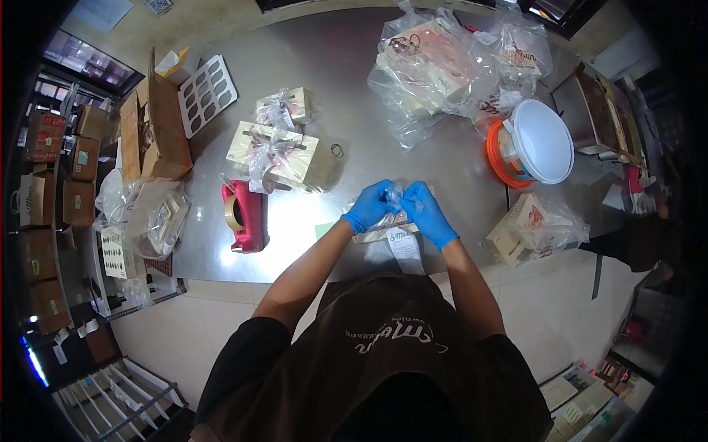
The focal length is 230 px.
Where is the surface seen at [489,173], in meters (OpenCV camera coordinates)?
(0.423, -0.139, 0.582)

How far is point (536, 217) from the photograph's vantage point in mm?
467

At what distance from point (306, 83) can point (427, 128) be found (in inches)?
16.32

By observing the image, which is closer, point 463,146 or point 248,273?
point 463,146

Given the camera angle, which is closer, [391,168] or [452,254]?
[452,254]

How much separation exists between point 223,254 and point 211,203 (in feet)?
0.568

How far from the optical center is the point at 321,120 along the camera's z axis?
2.034 ft

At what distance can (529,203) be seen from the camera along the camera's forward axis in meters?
0.469

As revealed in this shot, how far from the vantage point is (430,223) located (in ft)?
1.396

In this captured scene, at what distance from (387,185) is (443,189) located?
0.213m

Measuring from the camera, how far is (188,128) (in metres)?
0.652

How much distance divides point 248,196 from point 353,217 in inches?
11.55

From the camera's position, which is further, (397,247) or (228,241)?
(228,241)

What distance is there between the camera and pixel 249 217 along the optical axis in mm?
562

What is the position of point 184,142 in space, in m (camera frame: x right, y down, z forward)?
(-0.596, -0.277, 0.623)

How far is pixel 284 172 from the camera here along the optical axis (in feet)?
1.533

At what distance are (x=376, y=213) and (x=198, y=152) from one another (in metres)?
0.662

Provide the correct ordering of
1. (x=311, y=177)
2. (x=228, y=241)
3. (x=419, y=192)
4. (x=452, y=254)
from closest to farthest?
(x=452, y=254) → (x=419, y=192) → (x=311, y=177) → (x=228, y=241)

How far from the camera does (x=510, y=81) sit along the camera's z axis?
452 mm

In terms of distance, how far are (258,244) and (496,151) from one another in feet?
2.427

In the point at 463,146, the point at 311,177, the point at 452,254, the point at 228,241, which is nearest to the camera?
the point at 452,254

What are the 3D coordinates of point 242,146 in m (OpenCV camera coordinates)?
(-0.256, -0.172, 0.476)

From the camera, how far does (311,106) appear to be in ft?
1.990
